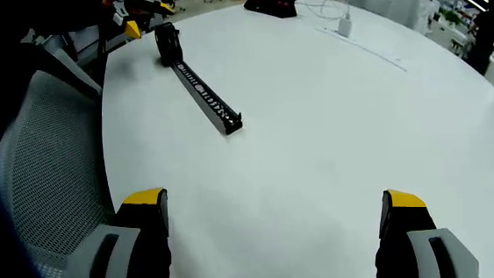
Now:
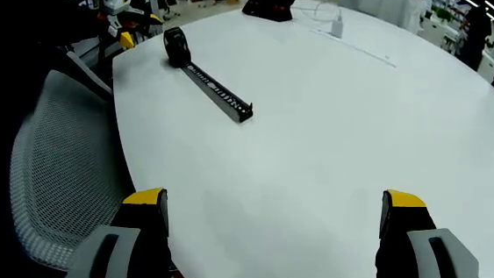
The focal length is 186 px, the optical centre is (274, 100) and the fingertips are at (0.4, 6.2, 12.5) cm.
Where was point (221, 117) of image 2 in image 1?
[207, 127]
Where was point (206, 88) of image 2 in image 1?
[194, 91]
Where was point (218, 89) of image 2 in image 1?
[206, 92]
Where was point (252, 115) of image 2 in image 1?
[241, 127]
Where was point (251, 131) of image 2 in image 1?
[240, 144]
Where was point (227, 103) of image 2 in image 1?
[214, 110]
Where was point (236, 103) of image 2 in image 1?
[224, 111]
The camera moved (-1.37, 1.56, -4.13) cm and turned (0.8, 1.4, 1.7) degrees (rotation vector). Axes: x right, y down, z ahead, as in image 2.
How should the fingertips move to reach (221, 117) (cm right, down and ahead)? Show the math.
Match in image 1: (207, 127)
Lens distortion: too large to triangulate
Depth by eye: about 26.9 cm
Right of the camera = (x - centre x) * depth / focal length = (221 - 274) * 26.9 / 186 = -7.7 cm
Down from the camera = (y - centre y) * depth / focal length = (117 - 100) * 26.9 / 186 = 2.5 cm
From the fingertips = (right, down, depth) - fingertips = (-7.7, 2.5, 26.9) - (0.4, 6.2, 12.5) = (-8.1, -3.7, 14.4) cm
Would closing now pinch that exact spot? no
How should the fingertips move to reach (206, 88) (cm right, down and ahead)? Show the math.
Match in image 1: (194, 91)
Lens distortion: too large to triangulate
Depth by eye: about 31.1 cm
Right of the camera: about -11.8 cm
Down from the camera: about -2.2 cm
From the fingertips = (right, down, depth) - fingertips = (-11.8, -2.2, 31.1) - (0.4, 6.2, 12.5) = (-12.2, -8.4, 18.6) cm
Would closing now pinch that exact spot? no
